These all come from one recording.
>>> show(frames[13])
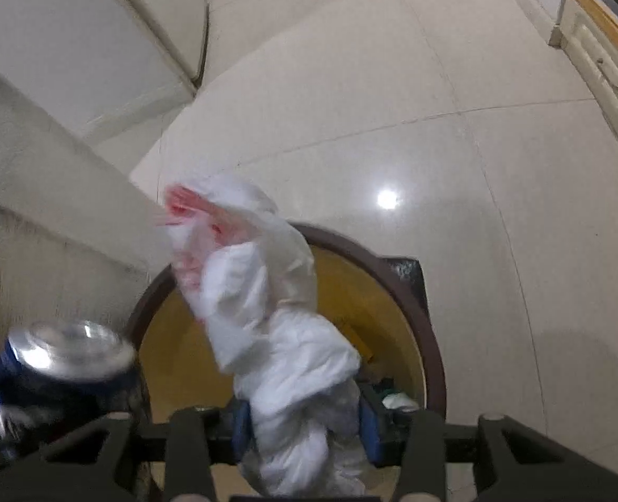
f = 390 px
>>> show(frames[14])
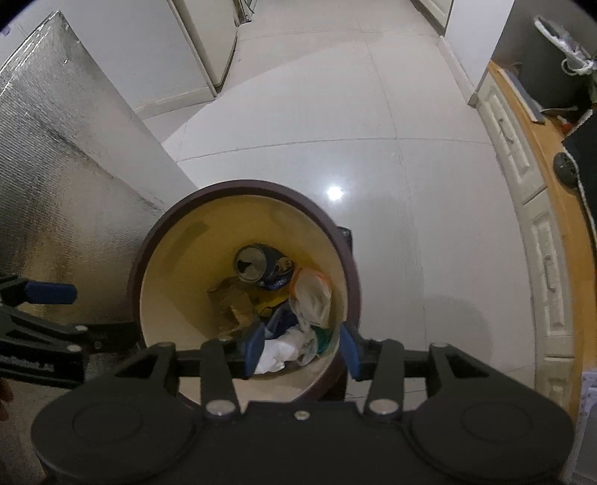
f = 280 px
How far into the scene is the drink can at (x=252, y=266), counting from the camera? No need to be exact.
40 centimeters

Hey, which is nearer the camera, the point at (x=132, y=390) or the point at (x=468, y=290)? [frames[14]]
The point at (x=132, y=390)

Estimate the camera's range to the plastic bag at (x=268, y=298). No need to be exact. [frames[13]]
11 centimeters

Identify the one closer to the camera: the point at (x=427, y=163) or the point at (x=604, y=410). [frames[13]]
The point at (x=604, y=410)

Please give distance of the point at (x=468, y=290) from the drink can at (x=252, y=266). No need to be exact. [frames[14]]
64 centimeters

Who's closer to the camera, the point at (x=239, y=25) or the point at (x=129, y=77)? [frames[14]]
The point at (x=129, y=77)

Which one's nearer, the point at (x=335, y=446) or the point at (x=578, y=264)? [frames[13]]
The point at (x=335, y=446)

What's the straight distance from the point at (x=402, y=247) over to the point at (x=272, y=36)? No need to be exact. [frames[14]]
123 centimeters

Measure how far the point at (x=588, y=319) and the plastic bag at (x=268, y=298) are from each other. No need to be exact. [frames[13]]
77 centimeters

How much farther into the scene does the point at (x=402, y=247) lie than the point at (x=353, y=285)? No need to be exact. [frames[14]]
53 centimeters

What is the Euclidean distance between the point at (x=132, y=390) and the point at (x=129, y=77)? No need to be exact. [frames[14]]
123 centimeters

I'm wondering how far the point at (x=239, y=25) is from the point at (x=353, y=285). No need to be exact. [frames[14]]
169 centimeters

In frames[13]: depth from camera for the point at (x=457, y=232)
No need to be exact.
76 centimeters

